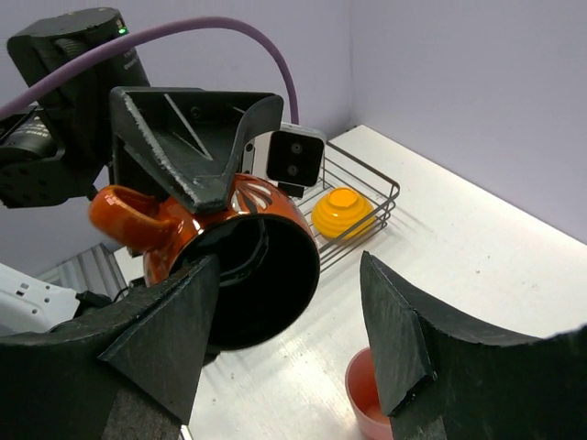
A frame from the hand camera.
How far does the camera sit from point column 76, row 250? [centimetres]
75.1 cm or so.
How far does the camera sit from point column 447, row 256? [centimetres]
64.8 cm or so.
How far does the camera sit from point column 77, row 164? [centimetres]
26.5 cm or so.
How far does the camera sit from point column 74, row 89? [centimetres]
22.5 cm or so.
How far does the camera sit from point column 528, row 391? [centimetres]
4.3 cm or so.
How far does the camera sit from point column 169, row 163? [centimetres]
14.4 cm or so.
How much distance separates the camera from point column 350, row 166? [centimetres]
That's 86.4 cm.
